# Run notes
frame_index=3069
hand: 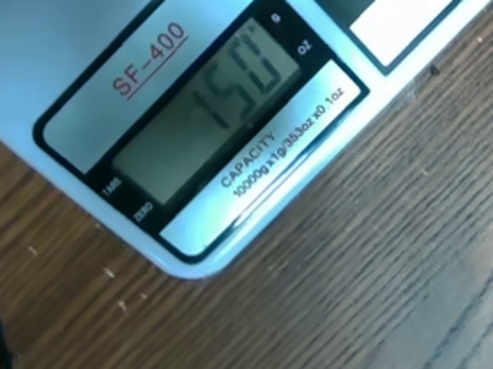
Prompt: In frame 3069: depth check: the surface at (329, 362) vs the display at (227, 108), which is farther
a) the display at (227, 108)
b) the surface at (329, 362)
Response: b)

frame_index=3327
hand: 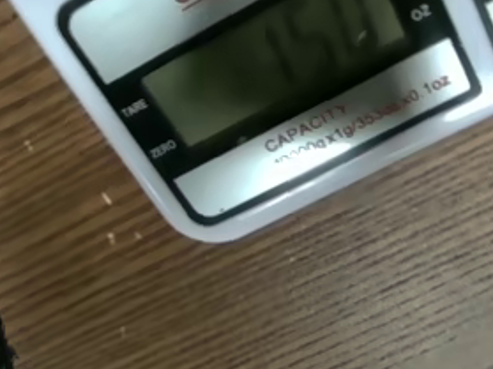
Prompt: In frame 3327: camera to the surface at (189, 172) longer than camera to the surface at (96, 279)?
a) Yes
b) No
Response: b)

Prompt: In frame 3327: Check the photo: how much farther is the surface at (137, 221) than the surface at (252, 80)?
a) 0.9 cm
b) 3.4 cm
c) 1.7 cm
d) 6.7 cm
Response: b)

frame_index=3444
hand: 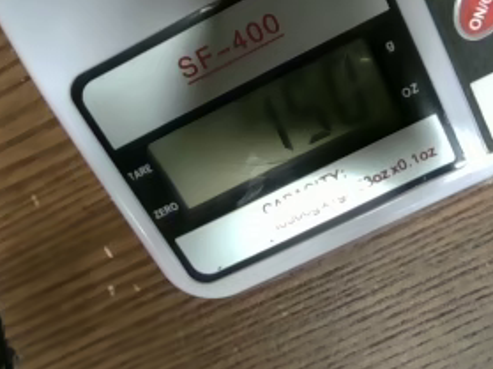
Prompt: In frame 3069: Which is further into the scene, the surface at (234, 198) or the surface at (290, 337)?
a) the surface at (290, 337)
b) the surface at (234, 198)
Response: a)

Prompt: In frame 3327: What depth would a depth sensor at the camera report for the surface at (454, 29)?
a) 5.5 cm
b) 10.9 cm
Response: b)

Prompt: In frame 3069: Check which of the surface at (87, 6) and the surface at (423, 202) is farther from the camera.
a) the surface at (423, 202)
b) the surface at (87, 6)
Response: a)

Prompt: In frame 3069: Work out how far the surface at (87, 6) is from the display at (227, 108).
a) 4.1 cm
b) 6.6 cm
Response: a)

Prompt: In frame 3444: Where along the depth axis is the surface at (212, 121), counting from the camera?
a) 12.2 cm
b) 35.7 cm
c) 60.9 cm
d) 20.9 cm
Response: a)

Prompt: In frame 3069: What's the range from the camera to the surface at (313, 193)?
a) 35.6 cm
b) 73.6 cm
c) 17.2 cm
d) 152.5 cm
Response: c)

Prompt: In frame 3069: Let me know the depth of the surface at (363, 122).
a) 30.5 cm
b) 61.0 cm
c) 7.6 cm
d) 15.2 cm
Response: d)

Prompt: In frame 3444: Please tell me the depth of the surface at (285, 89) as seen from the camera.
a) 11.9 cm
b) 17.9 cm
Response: a)

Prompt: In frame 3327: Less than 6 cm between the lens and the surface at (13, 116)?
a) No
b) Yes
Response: a)

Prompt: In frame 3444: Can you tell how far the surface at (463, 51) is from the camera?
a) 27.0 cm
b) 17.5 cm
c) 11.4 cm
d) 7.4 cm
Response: c)

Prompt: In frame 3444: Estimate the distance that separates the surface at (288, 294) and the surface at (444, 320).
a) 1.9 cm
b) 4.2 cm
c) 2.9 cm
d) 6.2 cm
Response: b)

